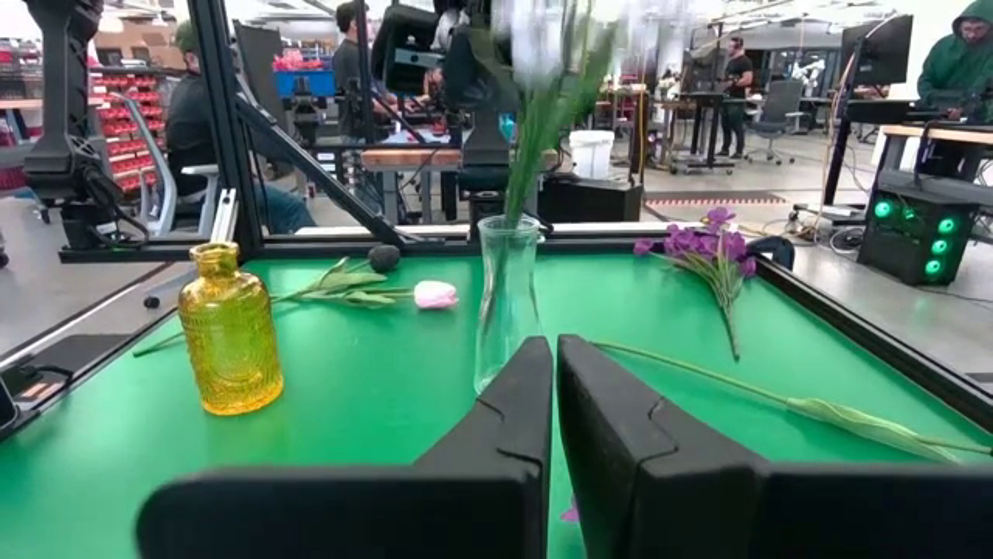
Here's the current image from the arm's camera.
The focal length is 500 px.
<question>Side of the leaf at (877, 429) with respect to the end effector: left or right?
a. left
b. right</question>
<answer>b. right</answer>
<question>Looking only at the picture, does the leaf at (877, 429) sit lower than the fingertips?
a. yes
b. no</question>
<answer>a. yes</answer>
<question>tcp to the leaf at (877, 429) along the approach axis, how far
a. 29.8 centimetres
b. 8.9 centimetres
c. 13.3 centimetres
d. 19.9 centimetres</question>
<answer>d. 19.9 centimetres</answer>
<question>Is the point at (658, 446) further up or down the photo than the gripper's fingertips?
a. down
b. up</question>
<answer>a. down</answer>
